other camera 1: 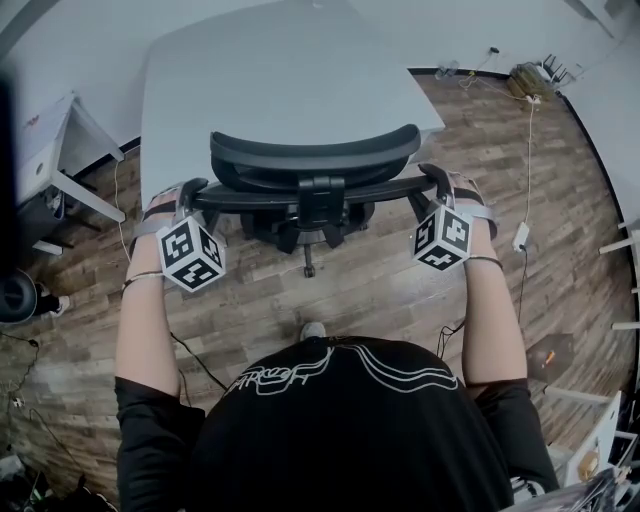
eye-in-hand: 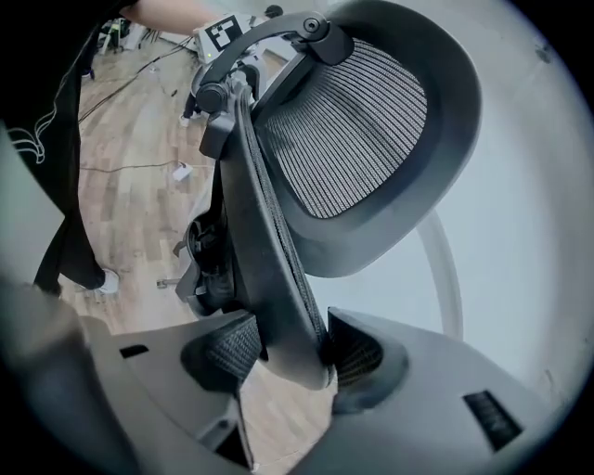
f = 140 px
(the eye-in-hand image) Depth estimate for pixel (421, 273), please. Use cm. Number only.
79
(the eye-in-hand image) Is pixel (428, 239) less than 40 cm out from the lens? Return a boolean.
false
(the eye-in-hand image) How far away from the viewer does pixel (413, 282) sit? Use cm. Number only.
82
